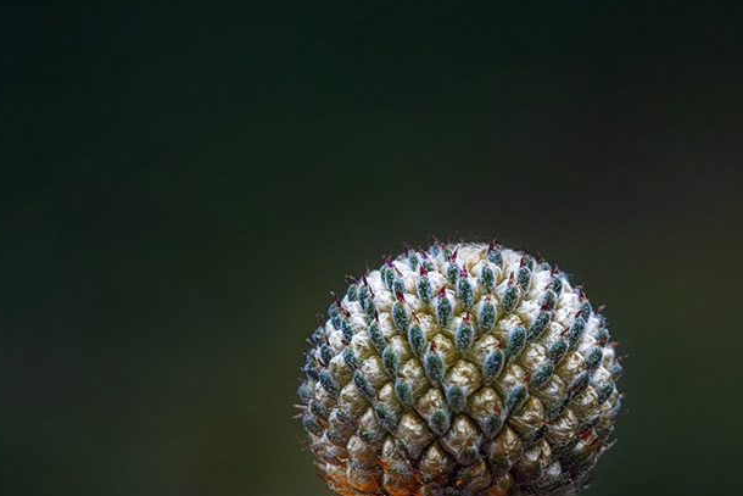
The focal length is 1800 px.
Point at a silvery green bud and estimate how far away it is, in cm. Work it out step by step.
Location: (459, 385)
Endpoints: (301, 417), (614, 351)
Span in pixels = √((614 − 301)² + (417 − 351)²) = 320 px
Real span ≈ 1.3 cm
Depth = focal length × real span ÷ span in pixels = 1800 × 1.3 ÷ 320 = 7.3 cm
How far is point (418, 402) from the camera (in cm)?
7.1
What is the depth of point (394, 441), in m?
0.072
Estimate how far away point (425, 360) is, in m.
0.071
